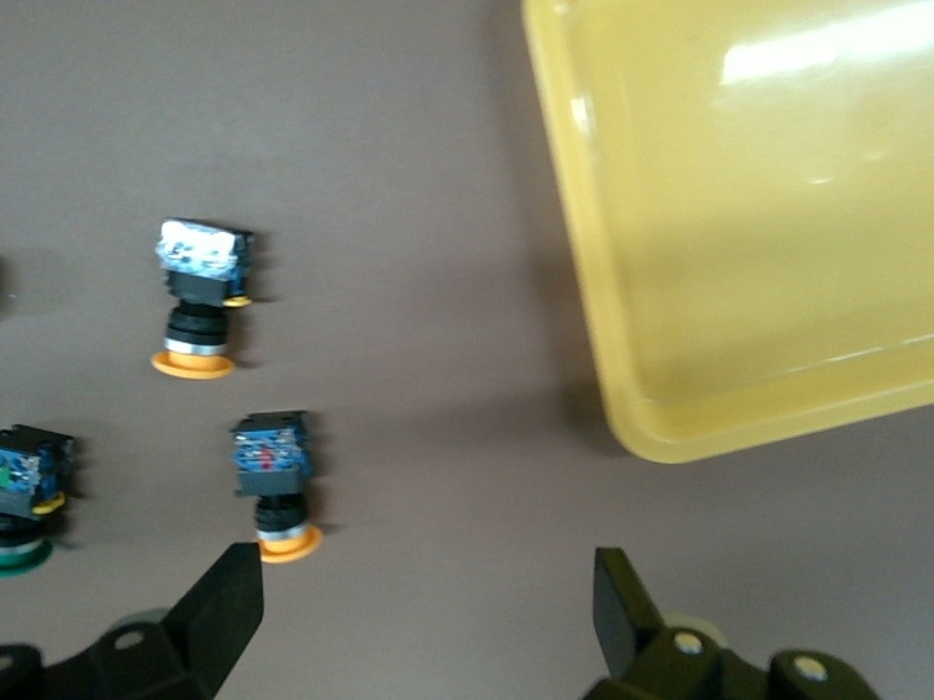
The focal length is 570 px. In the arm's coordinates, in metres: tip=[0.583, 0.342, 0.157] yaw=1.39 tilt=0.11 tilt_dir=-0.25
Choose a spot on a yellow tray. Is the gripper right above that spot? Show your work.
Yellow tray: pixel (745, 145)
Spot straight below the gripper: (450, 393)
Gap right in the picture ≈ 0.153 m
Gap up in the picture ≈ 0.133 m
Picture right, in the arm's axes = (cos(yaw), sin(yaw)) = (cos(1.39), sin(1.39)) = (0.180, 0.984)
Picture up, in the arm's axes = (-sin(yaw), cos(yaw)) = (-0.984, 0.180)
Move = gap right · picture right + gap up · picture up = 0.153 · (0.180, 0.984) + 0.133 · (-0.984, 0.180) = (-0.103, 0.174) m
Target = tip + move = (0.583, 0.342) + (-0.103, 0.174) = (0.480, 0.516) m
Distance to move = √((-0.103)² + 0.174²) = 0.202 m
Lined up (within 0.02 m)? 0.202 ≥ 0.02, so no
